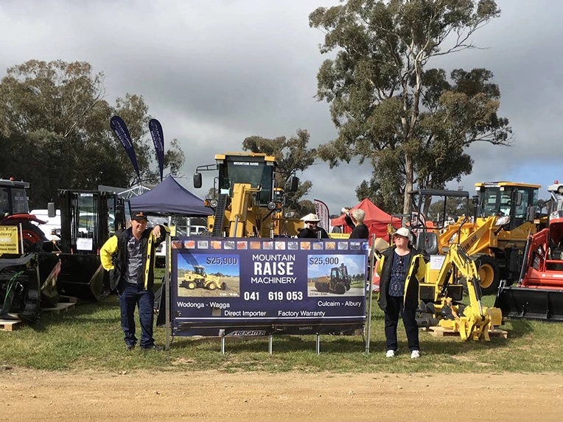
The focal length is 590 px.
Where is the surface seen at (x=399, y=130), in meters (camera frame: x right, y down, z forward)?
(6.36, -4.32, 31.69)

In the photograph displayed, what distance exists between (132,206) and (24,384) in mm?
16282

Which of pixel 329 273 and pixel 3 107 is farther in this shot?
pixel 3 107

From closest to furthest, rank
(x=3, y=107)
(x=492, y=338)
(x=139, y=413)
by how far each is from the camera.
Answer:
(x=139, y=413), (x=492, y=338), (x=3, y=107)

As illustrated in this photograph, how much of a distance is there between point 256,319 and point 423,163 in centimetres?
2536

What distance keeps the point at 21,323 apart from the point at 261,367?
4179 millimetres

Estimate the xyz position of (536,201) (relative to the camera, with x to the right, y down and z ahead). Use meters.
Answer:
(8.32, -0.31, 19.27)

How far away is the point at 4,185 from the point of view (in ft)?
63.1

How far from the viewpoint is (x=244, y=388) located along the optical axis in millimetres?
5912

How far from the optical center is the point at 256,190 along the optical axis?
13.7m

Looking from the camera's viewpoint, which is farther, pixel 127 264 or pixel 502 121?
pixel 502 121

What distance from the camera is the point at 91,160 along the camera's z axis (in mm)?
47577

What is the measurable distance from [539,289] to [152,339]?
7.06 metres

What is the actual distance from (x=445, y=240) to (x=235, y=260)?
9985mm

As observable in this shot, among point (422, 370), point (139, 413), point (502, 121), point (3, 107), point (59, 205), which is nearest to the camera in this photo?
point (139, 413)

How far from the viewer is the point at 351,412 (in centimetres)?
519

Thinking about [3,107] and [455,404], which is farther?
[3,107]

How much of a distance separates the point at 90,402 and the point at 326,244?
3.54 metres

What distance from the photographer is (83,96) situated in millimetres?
47371

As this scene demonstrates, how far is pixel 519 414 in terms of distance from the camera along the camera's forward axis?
17.3 feet

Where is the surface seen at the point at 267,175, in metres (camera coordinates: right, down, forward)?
(-0.36, -0.92, 15.30)

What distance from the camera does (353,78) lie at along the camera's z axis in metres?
33.0

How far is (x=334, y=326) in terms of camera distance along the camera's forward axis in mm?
7663
